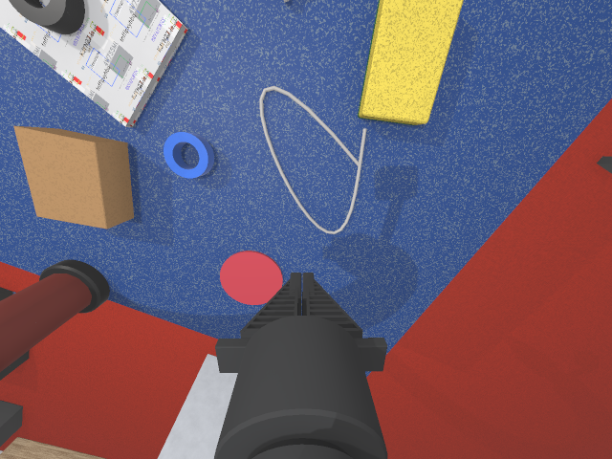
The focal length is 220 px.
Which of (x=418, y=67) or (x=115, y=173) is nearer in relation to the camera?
(x=418, y=67)

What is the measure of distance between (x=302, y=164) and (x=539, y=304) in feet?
6.00

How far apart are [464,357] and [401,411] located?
2.218 feet

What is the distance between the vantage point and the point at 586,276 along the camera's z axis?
1.25 m

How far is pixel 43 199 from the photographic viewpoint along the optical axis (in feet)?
0.85

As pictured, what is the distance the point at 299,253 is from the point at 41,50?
0.37 meters

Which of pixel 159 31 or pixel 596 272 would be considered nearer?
pixel 159 31

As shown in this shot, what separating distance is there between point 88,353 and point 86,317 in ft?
1.06

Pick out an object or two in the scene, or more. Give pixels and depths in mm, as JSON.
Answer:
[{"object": "coaster", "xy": [251, 277], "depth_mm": 346}, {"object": "book", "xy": [106, 51], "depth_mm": 235}, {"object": "box", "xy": [76, 176], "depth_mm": 249}, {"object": "sponge", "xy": [407, 59], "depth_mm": 221}]

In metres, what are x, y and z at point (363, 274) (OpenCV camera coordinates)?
(0.092, 0.072, 0.347)

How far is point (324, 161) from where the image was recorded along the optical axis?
285 mm

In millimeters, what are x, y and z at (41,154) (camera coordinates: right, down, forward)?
(-290, -82, 240)

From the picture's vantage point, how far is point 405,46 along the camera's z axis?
0.22 m

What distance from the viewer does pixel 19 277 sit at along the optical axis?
1.28 m

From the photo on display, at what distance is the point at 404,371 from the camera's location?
1.54 meters

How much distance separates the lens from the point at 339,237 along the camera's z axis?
1.064ft

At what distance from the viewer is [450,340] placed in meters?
1.43

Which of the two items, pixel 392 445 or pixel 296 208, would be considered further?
pixel 392 445
